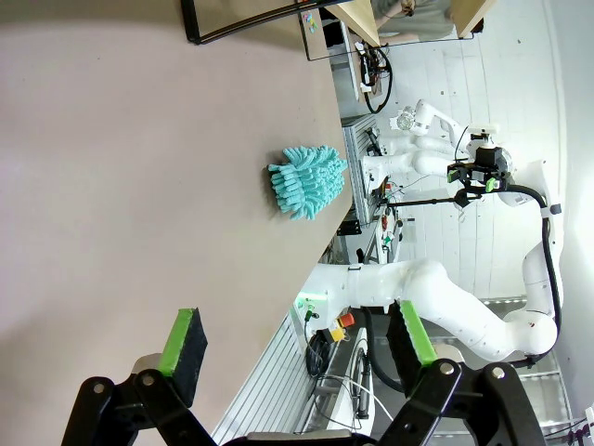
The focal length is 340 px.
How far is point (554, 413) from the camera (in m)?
1.923
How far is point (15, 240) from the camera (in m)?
0.158
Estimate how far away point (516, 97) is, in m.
2.587
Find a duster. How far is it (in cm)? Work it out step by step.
Position in the image: (306, 182)
Endpoints: (306, 147), (311, 219)
Span in the image = sqrt((311 - 306)**2 + (219 - 147)**2) = 72 px
Actual span ~ 11.1 cm
Distance from the camera = focal length * actual span / span in the image = 340 * 11.1 / 72 = 52.4 cm
